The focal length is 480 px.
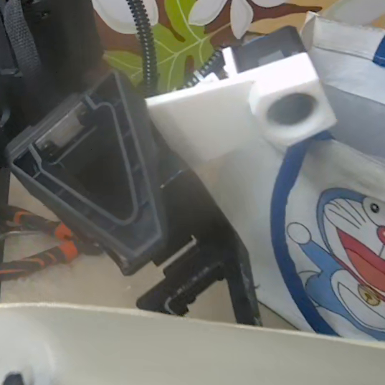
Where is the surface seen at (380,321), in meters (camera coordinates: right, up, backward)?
(0.153, -0.102, -0.531)

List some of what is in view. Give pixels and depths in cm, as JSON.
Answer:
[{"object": "canvas bag", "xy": [383, 252], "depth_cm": 47.8}]

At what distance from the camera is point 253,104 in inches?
10.14

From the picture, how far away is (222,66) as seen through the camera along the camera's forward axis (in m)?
0.27

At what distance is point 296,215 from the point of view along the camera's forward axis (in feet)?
1.72

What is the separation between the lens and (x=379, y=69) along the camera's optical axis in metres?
0.56

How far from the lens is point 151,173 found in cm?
19.2

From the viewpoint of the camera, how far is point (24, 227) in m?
0.58

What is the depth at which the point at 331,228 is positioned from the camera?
0.51 metres

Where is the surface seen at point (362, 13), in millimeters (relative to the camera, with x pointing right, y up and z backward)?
(233, 250, -811)

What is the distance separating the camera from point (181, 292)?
0.29 m
